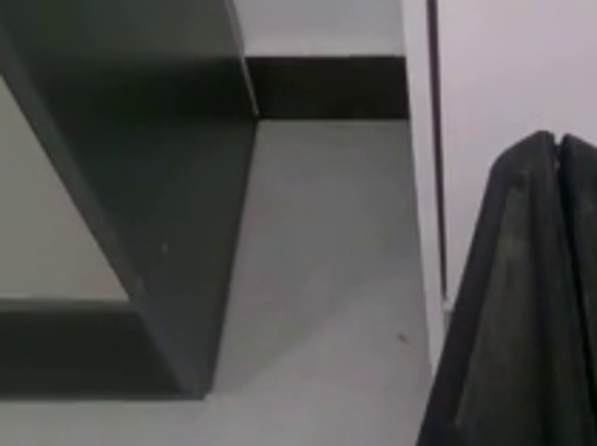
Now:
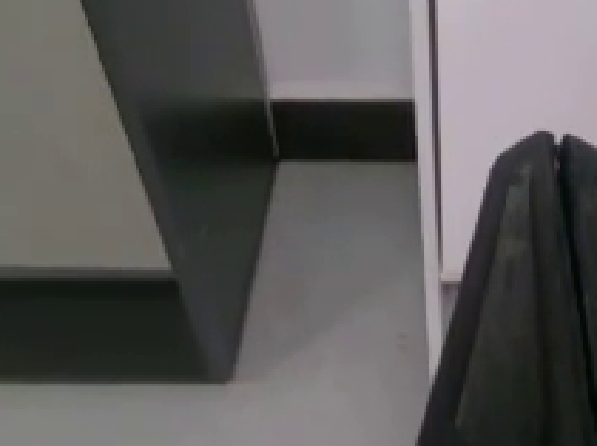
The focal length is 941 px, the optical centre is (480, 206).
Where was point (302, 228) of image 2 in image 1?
[287, 203]
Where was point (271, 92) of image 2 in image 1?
[246, 47]
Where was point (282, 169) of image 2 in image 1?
[264, 130]
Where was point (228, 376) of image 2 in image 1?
[205, 387]
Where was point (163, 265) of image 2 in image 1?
[119, 294]
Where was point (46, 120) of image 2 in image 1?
out of view
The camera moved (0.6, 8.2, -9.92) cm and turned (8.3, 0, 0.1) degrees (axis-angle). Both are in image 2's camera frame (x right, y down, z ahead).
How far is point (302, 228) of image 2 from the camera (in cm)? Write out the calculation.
In image 1: (287, 203)
Lens distortion: small
With the camera's turn undone = (287, 203) rotated by (-8.3, 0, -0.1) degrees = (285, 341)
Shift in y = 341 - 228 = 113 px
Pixels from centre = 341 - 206 = 135 px
Depth = (focal length * move down - pixels from centre * move ahead) / shift = (941 * 8.2 - 135 * (-9.92)) / 113 = (7716.2 - (-1339.2)) / 113 = 9055.4 / 113 = 80.1 cm
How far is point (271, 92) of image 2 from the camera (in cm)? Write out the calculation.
In image 1: (246, 47)
Lens distortion: small
With the camera's turn undone = (246, 47) rotated by (-8.3, 0, -0.1) degrees = (249, 185)
Shift in y = 185 - 92 = 93 px
Pixels from centre = 185 - 206 = -21 px
Depth = (focal length * move down - pixels from centre * move ahead) / shift = (941 * 8.2 - (-21) * (-9.92)) / 93 = (7716.2 - 208.32) / 93 = 7507.88 / 93 = 80.7 cm
